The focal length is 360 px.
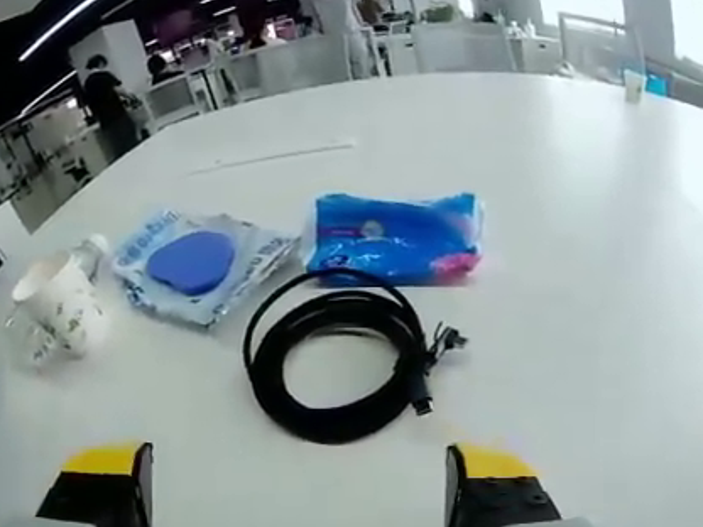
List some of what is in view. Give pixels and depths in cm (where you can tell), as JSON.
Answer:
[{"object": "bottle", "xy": [88, 257], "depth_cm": 32.7}, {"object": "blue packet", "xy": [394, 237], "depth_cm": 28.6}, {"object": "disc bag", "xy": [198, 264], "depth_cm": 30.2}, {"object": "cup", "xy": [65, 306], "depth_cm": 21.8}, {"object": "cable", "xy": [337, 358]}]

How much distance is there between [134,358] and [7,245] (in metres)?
2.05

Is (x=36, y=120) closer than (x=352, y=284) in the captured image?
No

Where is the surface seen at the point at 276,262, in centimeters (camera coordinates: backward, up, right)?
(-27.2, 0.1, -5.8)

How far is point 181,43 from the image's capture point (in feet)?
9.31

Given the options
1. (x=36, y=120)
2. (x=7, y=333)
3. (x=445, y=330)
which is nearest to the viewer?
(x=445, y=330)

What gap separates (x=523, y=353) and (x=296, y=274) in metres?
0.18

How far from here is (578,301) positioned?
215 millimetres

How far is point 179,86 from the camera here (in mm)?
2415

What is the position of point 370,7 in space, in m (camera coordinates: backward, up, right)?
(-3.486, 3.085, 0.367)

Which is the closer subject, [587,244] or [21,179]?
[587,244]

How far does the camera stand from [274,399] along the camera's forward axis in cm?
18.7

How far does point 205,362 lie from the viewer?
224 mm

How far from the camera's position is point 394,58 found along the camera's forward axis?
267.8cm

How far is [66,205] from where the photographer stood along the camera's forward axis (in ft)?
2.21

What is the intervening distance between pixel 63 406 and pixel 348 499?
0.24m

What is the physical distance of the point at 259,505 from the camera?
0.469ft

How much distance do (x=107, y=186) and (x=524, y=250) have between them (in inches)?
32.40
